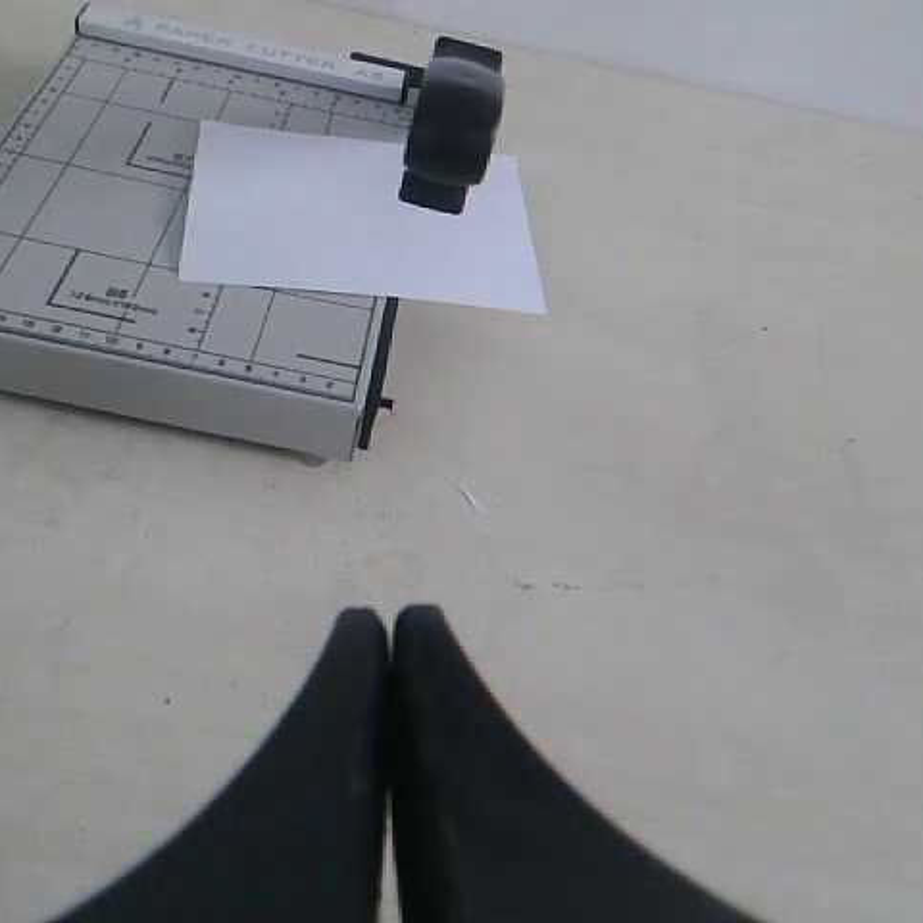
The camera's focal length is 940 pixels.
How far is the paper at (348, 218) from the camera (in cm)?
41.0
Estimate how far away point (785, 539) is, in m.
0.38
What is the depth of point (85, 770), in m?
0.28
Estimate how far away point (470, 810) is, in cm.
7.3
